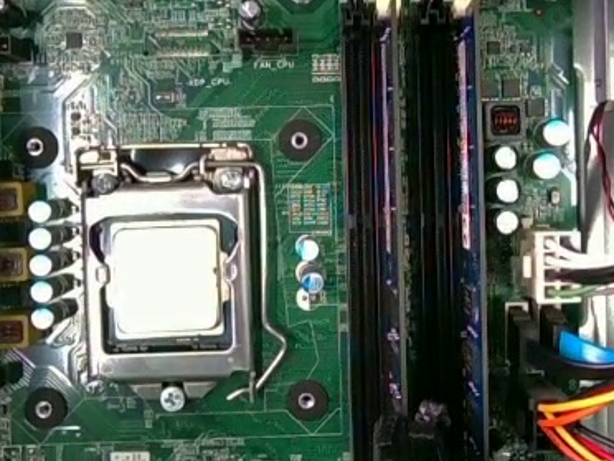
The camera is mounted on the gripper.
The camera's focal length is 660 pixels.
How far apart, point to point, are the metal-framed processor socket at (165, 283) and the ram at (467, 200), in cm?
8.6

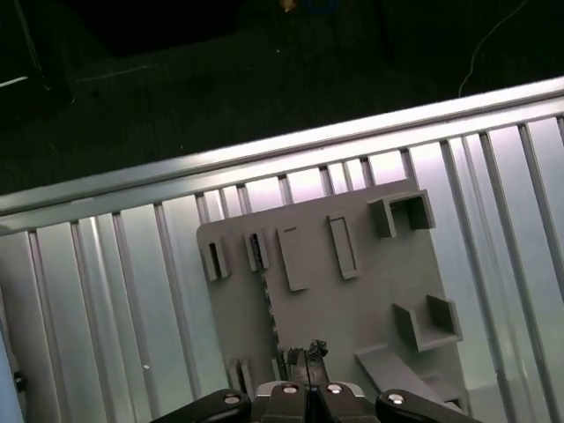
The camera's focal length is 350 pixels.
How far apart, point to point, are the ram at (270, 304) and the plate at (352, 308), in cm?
7.5

